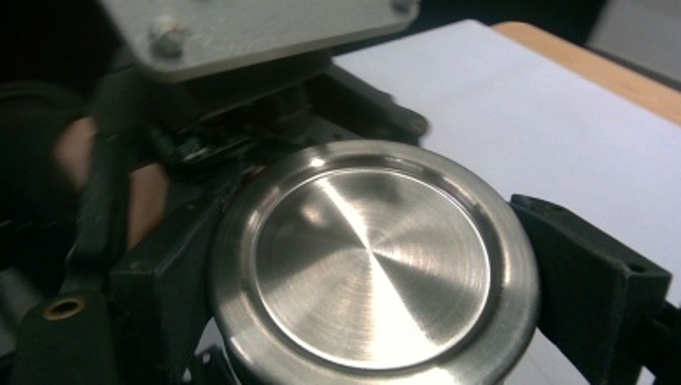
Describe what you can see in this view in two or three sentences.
A round, shiny brushed-metal object sits between two dark gripper fingers, with a grey metal plate and dark mechanical parts above it. Behind it is a plain white surface with a wooden-looking edge at the upper right. The background at the top is mostly dark.
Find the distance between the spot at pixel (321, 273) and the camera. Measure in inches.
3.0 inches
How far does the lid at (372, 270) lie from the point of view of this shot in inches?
3.0 inches
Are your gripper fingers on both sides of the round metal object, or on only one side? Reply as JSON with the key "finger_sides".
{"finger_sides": "both"}
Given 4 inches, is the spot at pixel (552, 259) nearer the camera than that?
Yep
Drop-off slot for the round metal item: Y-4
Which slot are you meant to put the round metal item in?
The round metal item should go in slot Y-4.
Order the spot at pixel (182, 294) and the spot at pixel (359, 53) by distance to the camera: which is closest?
The spot at pixel (182, 294)
